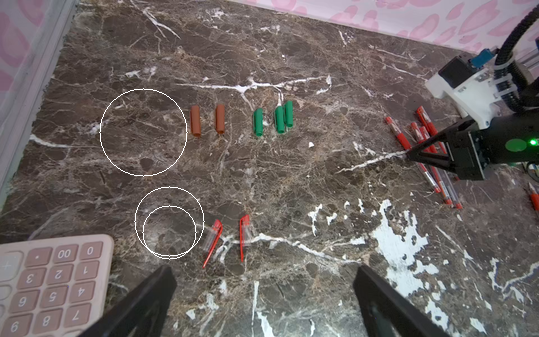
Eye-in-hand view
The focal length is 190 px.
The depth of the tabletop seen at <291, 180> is 0.28 meters.
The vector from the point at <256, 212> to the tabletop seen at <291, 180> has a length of 0.07 meters.
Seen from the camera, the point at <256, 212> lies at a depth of 0.25 meters.
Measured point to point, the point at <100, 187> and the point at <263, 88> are 0.26 meters apart.
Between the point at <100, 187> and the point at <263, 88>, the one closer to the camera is the point at <100, 187>.
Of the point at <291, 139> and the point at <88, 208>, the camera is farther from the point at <291, 139>.
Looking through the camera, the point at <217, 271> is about 0.22 meters away.
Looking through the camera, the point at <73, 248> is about 0.19 meters away.
